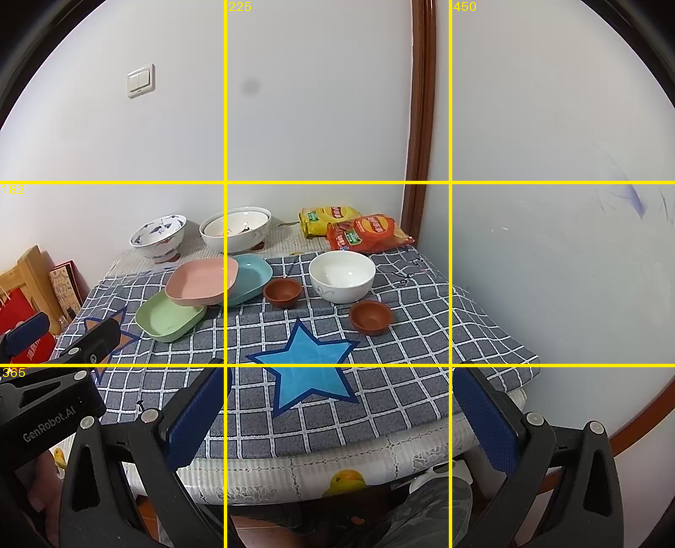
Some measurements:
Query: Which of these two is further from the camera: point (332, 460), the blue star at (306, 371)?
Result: blue star at (306, 371)
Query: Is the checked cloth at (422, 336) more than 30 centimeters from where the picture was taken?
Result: Yes
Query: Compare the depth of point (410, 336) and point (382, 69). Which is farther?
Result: point (382, 69)
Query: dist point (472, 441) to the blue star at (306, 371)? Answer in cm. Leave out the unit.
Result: 26.2
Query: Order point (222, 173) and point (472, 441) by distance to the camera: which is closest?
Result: point (472, 441)
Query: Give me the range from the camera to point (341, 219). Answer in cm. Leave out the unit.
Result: 69.1
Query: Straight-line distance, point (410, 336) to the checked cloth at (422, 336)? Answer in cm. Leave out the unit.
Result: 2.2
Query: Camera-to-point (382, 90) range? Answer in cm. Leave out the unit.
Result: 59.1
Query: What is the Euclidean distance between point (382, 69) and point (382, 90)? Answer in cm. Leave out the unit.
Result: 7.1
